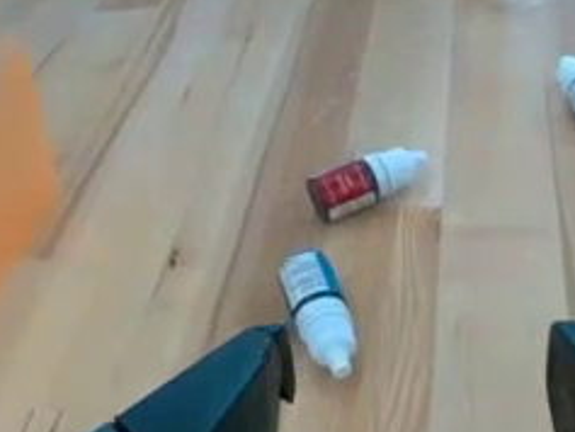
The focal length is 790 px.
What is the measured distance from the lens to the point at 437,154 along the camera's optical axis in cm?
32.8

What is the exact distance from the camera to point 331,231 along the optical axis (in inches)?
11.93

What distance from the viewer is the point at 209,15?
46.0cm

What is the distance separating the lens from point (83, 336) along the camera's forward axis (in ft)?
0.936

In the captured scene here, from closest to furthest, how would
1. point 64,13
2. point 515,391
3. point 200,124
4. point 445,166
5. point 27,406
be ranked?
point 515,391 < point 27,406 < point 445,166 < point 200,124 < point 64,13

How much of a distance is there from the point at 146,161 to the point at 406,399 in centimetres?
17.6

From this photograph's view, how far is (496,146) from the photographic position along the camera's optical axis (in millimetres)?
325

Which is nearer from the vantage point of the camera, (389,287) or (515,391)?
(515,391)

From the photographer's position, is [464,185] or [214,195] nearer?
[464,185]

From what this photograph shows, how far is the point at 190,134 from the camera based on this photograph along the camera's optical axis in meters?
0.371

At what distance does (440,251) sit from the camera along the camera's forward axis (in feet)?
0.936

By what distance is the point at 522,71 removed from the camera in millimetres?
362

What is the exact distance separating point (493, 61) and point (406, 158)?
0.325 ft

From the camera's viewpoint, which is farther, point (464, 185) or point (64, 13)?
point (64, 13)

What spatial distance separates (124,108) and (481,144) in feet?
0.586

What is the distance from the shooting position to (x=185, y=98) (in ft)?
1.301

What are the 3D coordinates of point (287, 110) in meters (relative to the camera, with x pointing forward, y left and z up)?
(0.372, -0.001, 0.050)

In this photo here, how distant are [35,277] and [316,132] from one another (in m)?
0.134

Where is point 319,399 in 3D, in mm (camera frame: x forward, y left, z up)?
(246, -10, -57)

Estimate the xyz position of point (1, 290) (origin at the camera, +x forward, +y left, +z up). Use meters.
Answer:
(0.314, 0.111, -0.029)

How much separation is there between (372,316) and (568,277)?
6.9 centimetres

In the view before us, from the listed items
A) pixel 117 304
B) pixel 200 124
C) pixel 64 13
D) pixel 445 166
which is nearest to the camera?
pixel 117 304
